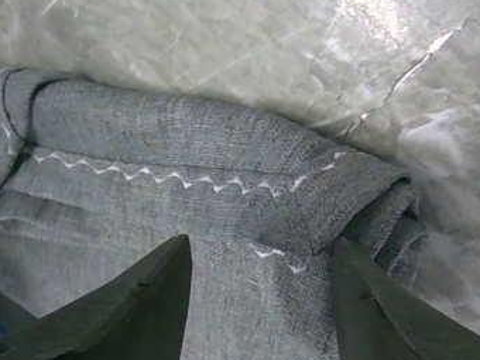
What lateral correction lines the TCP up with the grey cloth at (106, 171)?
Left 7.8cm.

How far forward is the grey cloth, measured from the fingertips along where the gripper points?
9.3cm.

